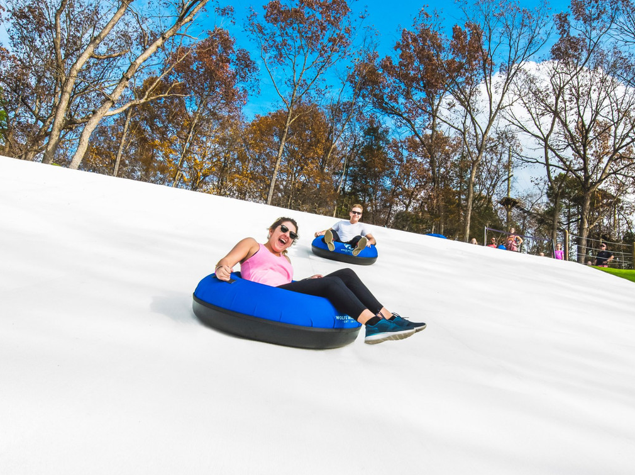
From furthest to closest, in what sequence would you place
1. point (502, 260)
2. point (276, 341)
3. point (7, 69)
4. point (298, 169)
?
point (298, 169)
point (7, 69)
point (502, 260)
point (276, 341)

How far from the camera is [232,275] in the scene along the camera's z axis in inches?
100

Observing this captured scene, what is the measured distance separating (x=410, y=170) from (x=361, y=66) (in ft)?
19.6

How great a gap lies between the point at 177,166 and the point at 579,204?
25.0 m

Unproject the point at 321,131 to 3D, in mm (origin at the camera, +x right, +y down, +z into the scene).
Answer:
(231, -6019, 22832)

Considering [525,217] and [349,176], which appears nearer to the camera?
[349,176]

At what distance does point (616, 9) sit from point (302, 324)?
20896mm

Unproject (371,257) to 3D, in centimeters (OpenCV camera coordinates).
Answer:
(75, 27, 560)

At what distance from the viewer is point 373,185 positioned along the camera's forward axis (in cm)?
2469

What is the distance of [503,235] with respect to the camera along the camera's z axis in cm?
2677

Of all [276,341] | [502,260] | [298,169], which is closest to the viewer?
[276,341]

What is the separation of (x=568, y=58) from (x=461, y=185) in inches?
358

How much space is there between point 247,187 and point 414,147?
9306 mm

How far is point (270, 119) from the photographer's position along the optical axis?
22.3 m

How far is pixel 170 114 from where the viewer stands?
21040 millimetres

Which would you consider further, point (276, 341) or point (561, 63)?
point (561, 63)

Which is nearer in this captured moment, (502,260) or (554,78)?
(502,260)

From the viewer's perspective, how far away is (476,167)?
17.1 m

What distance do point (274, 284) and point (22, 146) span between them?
20121 millimetres

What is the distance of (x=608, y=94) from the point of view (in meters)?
17.0

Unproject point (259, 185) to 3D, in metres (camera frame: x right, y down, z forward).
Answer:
(-3.38, -3.03, 23.26)

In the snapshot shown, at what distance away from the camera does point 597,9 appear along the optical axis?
16.5 metres

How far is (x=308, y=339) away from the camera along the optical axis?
7.60 ft
